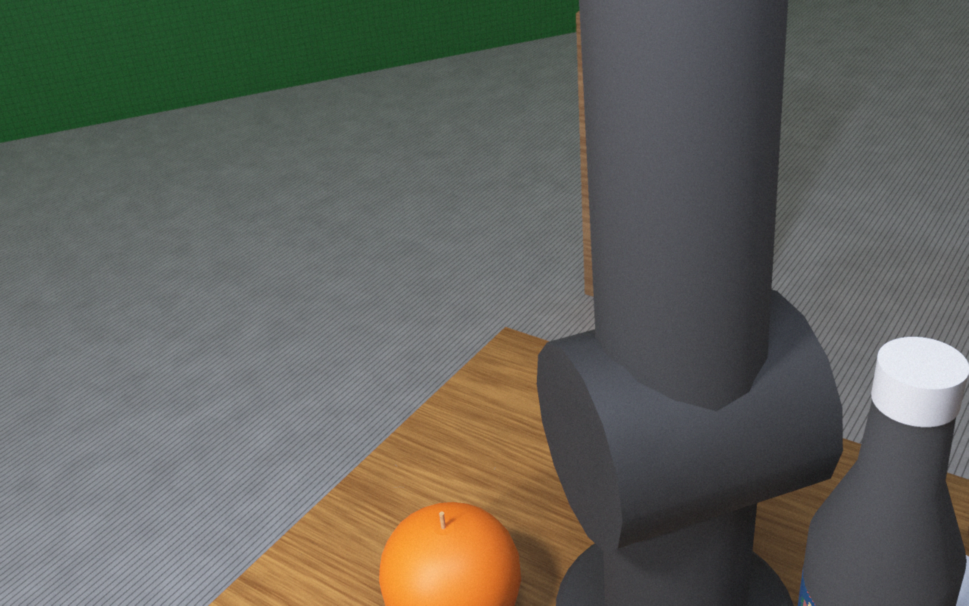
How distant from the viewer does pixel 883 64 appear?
2.836 m

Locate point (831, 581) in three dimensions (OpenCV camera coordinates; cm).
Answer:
(13.7, 11.0, 39.9)

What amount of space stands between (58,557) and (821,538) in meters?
1.406

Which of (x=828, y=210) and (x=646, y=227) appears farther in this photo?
(x=828, y=210)

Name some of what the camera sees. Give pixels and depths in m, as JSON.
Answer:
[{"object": "bottle", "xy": [895, 491], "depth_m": 0.374}]

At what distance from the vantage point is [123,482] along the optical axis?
1.663 m

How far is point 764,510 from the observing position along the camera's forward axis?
0.614m

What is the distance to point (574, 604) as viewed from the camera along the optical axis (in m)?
0.524

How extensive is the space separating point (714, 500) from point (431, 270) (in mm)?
1733

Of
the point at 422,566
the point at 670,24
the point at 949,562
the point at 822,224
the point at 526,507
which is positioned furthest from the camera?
the point at 822,224

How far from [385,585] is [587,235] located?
1440 mm

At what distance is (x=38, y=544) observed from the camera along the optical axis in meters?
1.562

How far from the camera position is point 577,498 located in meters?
0.452

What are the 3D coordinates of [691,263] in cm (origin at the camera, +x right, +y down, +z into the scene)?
(7.5, -1.4, 36.7)

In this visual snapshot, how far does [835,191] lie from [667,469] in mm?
2026

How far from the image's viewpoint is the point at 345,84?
9.968ft

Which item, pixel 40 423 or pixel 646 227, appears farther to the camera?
pixel 40 423

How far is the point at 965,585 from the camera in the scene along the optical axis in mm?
544
